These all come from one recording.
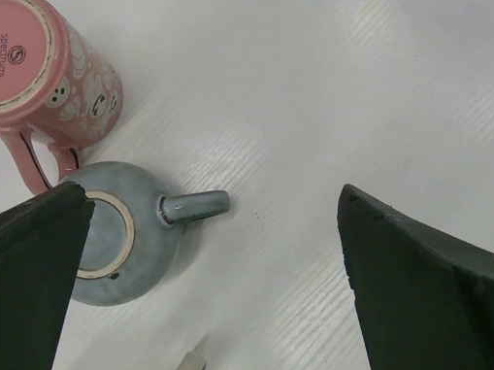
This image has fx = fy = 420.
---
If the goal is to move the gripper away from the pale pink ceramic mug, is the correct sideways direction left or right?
Right
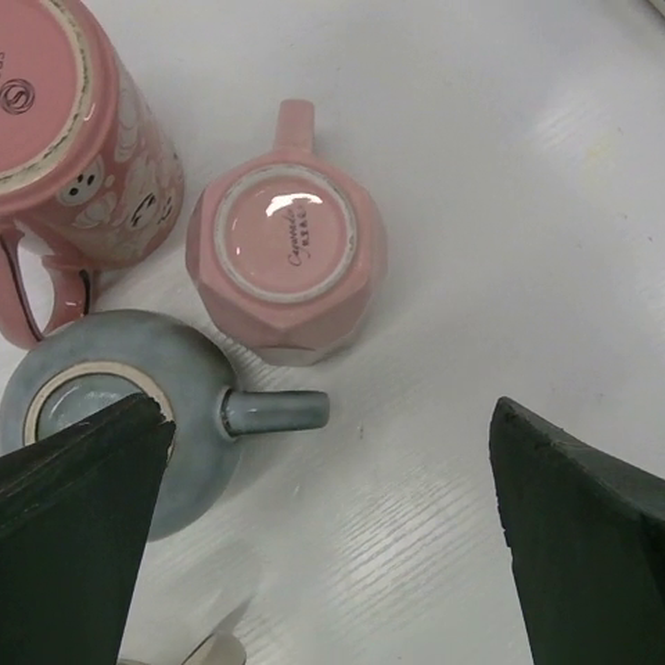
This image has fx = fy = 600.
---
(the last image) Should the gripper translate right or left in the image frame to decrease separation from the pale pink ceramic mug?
Left
